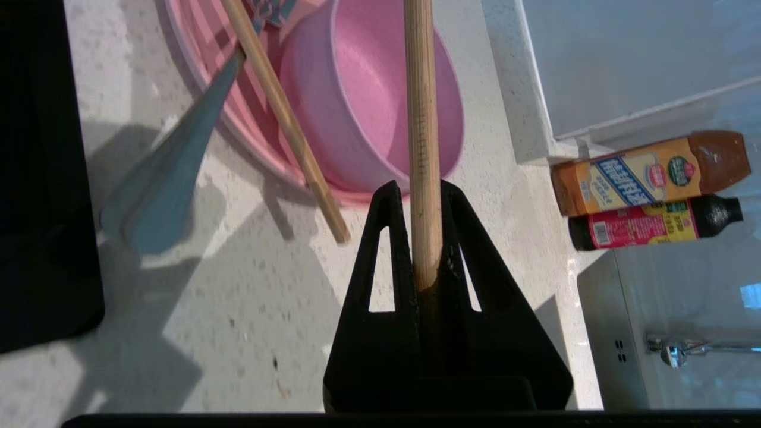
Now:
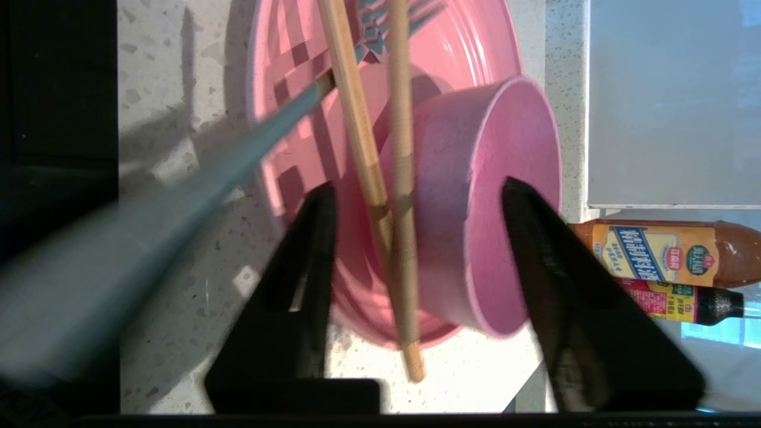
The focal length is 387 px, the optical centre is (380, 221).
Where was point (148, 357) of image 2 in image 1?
[111, 186]
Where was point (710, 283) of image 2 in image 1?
[697, 191]
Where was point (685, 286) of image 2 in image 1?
[677, 202]
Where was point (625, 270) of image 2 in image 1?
[616, 200]
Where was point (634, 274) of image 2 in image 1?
[625, 202]
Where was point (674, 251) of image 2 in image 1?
[655, 168]
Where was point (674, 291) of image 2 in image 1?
[669, 210]
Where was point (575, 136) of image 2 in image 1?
[527, 79]
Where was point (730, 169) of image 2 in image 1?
[669, 67]
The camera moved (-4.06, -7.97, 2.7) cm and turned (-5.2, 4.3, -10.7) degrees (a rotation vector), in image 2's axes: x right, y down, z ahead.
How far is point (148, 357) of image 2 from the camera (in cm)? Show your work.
In image 1: (111, 186)
Lens distortion: small
With the camera's turn undone = (111, 186) rotated by (5.2, -4.3, 10.7) degrees = (76, 91)
Shift in y = 91 − 357 = -266 px
Pixels from centre = 91 − 221 = -130 px
Depth = (focal length × move down − pixels from centre × move ahead) ÷ shift = (387 × (-7.97) − (-130) × 2.7) ÷ (-266) = (-3084.39 − (-351)) ÷ (-266) = -2733.39 ÷ (-266) = 10.3 cm
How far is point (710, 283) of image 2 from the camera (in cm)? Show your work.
In image 1: (697, 191)
Lens distortion: small
With the camera's turn undone = (697, 191) rotated by (5.2, -4.3, 10.7) degrees = (656, 212)
Shift in y = 212 − 283 = -71 px
Pixels from centre = 212 − 221 = -9 px
Depth = (focal length × move down − pixels from centre × move ahead) ÷ shift = (387 × (-7.97) − (-9) × 2.7) ÷ (-71) = (-3084.39 − (-24.3)) ÷ (-71) = -3060.09 ÷ (-71) = 43.1 cm
